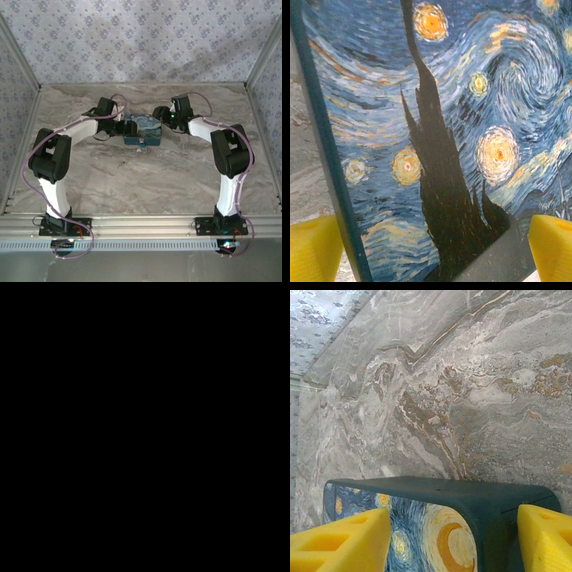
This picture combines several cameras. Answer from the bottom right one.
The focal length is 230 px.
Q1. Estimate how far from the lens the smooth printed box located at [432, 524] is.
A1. The smooth printed box located at [432, 524] is at a depth of 9.7 cm.

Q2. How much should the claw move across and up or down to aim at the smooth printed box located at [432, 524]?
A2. The lateral and vertical move bringing the gripper in line with the smooth printed box located at [432, 524] is 0.9 cm left and 0.5 cm down.

